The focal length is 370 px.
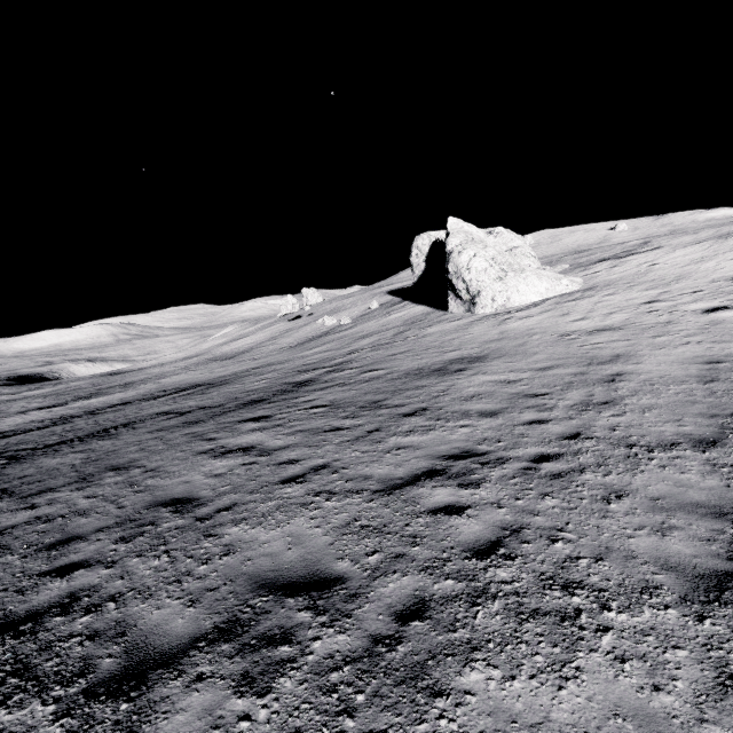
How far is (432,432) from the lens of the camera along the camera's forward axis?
29.1 ft

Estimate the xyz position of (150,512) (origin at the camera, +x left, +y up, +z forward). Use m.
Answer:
(4.11, -2.78, 6.98)

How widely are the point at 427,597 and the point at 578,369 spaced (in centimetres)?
1036

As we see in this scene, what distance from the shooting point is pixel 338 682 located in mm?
3201

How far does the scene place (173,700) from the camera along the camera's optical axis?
10.6 feet

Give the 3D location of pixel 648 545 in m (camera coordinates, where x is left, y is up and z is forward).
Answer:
(-3.38, -2.15, 4.39)

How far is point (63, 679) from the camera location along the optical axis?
3.60 m

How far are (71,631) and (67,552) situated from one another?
7.64 ft

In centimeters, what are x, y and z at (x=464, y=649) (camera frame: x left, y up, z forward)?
(-89, -259, 334)

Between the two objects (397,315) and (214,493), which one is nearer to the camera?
(214,493)

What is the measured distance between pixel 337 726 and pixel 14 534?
7.75m

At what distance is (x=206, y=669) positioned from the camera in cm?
350

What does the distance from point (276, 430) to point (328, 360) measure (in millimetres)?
13444

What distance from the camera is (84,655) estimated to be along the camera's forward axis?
3.86m

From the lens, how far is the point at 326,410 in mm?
12344

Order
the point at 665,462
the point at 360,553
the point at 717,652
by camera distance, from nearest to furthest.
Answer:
the point at 717,652 → the point at 360,553 → the point at 665,462

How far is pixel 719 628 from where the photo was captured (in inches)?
130

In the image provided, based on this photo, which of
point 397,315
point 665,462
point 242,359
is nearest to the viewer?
point 665,462

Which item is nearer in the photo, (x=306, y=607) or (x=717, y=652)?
(x=717, y=652)

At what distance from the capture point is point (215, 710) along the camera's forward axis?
10.2 ft

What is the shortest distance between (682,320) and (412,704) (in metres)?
18.2

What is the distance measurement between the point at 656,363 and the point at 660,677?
10.9m

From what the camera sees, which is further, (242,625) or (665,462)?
(665,462)
